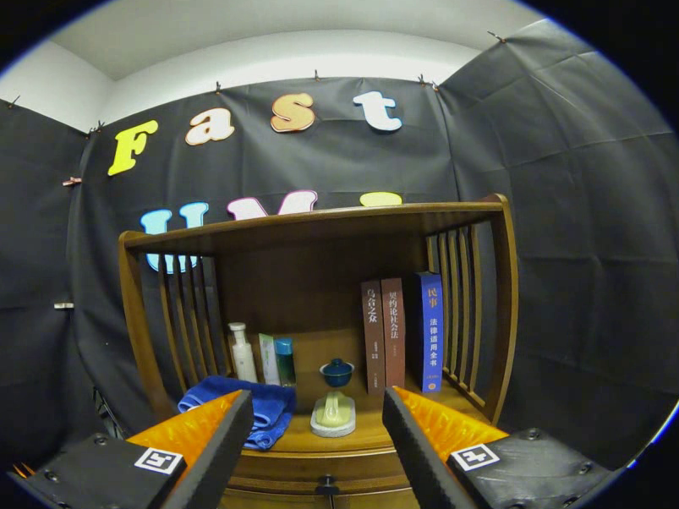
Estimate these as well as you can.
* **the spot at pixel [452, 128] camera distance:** 122.3 cm.
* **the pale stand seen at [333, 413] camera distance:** 35.8 cm.
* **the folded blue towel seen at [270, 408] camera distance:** 35.9 cm.
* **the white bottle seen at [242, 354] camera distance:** 52.6 cm.
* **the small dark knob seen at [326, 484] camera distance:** 26.2 cm.
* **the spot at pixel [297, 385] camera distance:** 55.7 cm.
